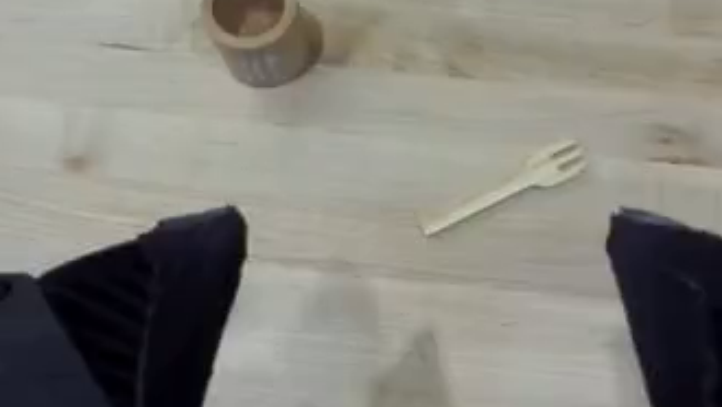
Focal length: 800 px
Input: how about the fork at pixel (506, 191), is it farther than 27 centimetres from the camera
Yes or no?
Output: Yes
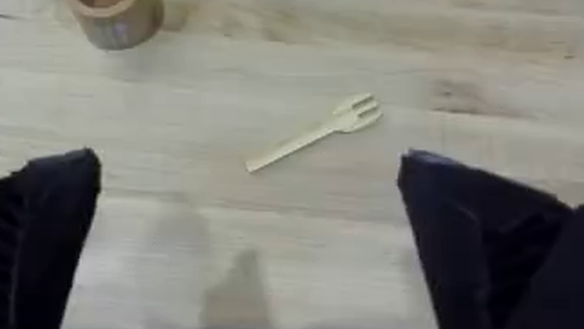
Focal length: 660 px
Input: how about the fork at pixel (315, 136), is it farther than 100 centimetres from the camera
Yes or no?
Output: No
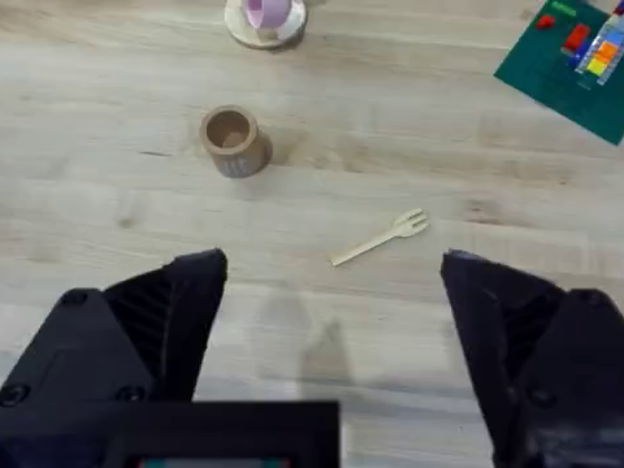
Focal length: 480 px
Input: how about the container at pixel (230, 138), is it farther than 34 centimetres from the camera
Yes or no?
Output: Yes
